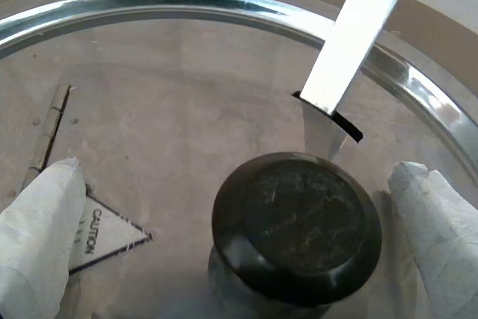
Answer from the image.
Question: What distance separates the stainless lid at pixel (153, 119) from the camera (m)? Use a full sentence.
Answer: The camera sees the stainless lid at pixel (153, 119) at a depth of 0.147 m.

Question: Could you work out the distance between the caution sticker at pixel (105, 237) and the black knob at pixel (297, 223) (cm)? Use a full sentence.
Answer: The distance of the caution sticker at pixel (105, 237) from the black knob at pixel (297, 223) is about 5.8 cm.

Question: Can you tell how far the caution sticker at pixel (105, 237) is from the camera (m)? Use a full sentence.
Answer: The range from the camera to the caution sticker at pixel (105, 237) is 0.123 m.

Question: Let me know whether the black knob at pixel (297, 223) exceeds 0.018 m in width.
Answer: Yes

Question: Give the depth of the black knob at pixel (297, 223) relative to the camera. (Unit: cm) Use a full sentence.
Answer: Relative to the camera, the black knob at pixel (297, 223) sits at a depth of 10.2 cm.

